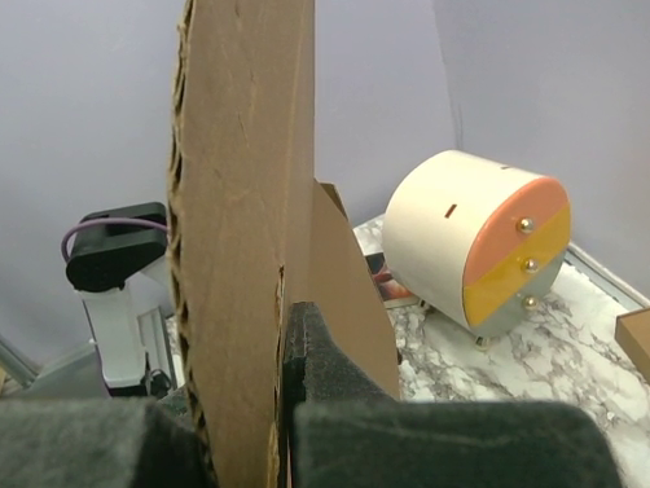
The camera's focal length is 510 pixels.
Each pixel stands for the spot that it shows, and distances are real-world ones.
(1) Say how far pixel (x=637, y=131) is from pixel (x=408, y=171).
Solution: approx. 524 millimetres
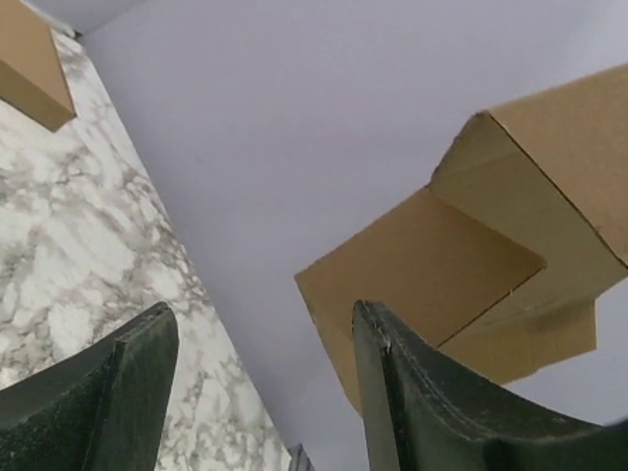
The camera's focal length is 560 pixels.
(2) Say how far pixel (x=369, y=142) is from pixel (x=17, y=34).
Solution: approx. 495 millimetres
